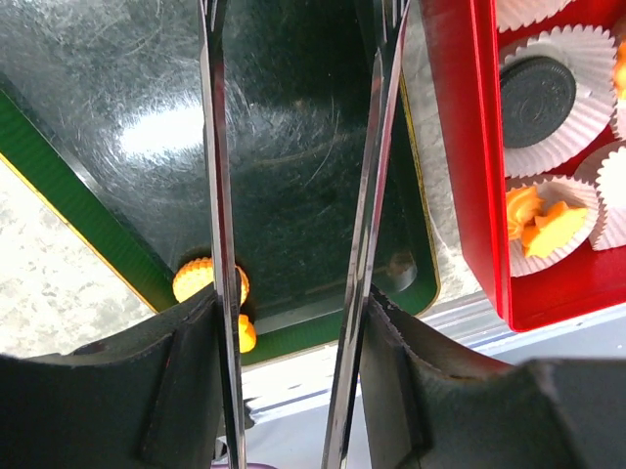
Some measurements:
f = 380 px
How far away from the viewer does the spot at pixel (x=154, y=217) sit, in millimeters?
That's 226 millimeters.
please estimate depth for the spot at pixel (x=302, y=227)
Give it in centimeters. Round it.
That's 24 centimeters.
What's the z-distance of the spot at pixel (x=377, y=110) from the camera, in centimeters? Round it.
Somewhere near 11 centimeters.
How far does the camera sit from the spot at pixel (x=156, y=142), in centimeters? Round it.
20 centimeters, roughly.
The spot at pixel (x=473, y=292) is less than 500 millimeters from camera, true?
yep
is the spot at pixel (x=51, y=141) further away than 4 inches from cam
yep
